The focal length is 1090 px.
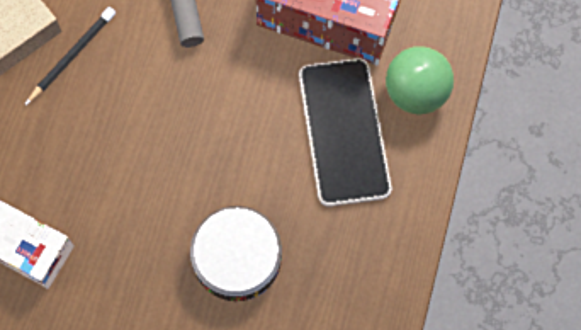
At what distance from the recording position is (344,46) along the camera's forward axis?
43.14 inches

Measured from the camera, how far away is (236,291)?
1.01 m

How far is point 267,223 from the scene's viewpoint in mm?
1024

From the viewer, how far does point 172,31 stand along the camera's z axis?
1.12 meters

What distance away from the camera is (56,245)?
1.01 m

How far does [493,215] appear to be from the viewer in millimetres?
1931
